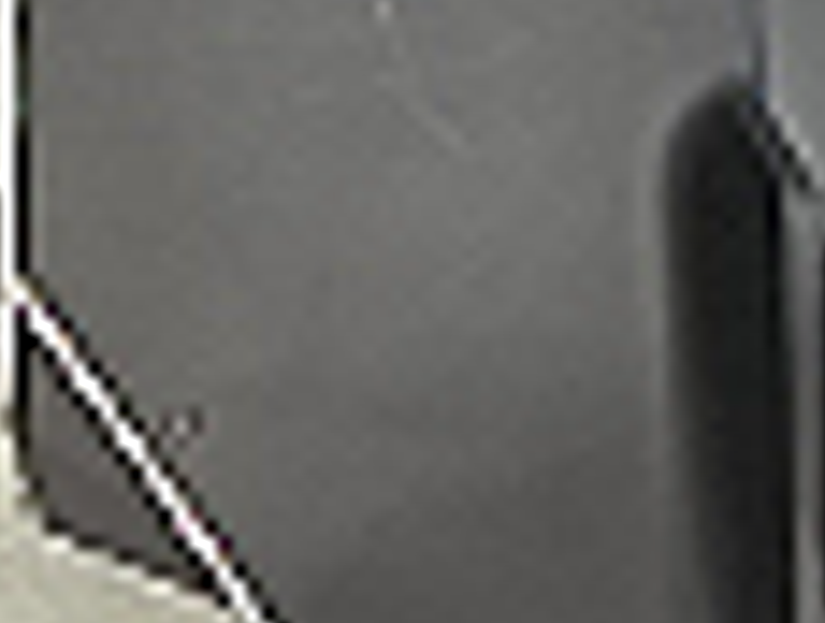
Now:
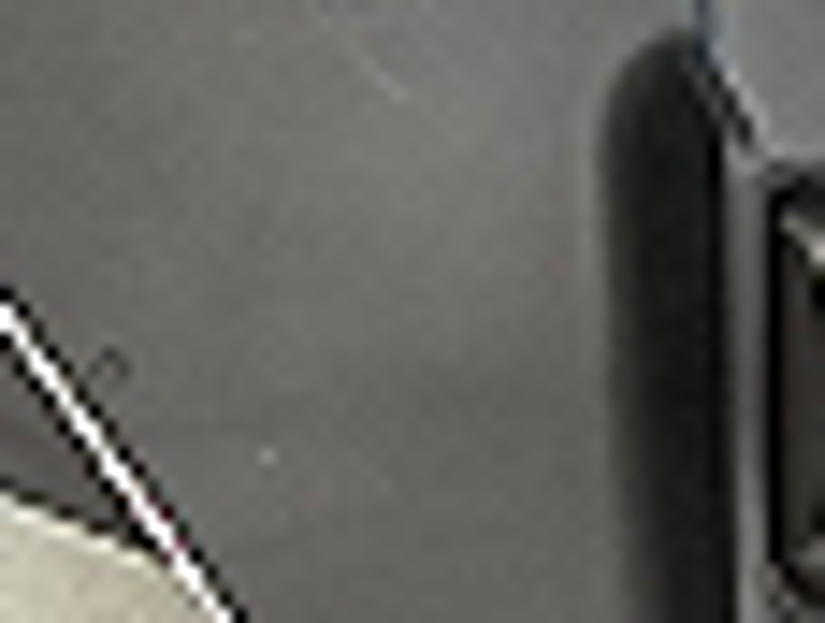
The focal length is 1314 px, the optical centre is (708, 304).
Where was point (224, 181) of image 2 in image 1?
[289, 234]
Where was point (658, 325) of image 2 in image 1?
[715, 373]
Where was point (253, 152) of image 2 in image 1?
[317, 205]
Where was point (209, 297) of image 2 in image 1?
[276, 349]
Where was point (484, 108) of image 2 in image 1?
[543, 159]
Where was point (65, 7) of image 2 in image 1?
[135, 66]
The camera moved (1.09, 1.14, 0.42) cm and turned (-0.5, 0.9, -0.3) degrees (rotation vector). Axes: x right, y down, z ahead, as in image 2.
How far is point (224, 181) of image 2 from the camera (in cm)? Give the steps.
Match in image 1: (289, 234)
Lens distortion: small
With the camera's turn undone = (289, 234) rotated by (0.5, -0.9, 0.3) degrees = (266, 220)
Shift in x = 266 - 224 = 42 px
Pixels from centre = 266 - 708 = -442 px
Depth = (focal length * move right - pixels from centre * move ahead) / shift = (1314 * 1.09 - (-442) * 0.42) / 42 = (1432.26 - (-185.64)) / 42 = 1617.9 / 42 = 38.5 cm
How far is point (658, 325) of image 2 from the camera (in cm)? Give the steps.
Match in image 1: (715, 373)
Lens distortion: small
With the camera's turn undone = (715, 373) rotated by (0.5, -0.9, 0.3) degrees = (694, 361)
Shift in x = 694 - 658 = 36 px
Pixels from centre = 694 - 708 = -14 px
Depth = (focal length * move right - pixels from centre * move ahead) / shift = (1314 * 1.09 - (-14) * 0.42) / 36 = (1432.26 - (-5.88)) / 36 = 1438.14 / 36 = 39.9 cm
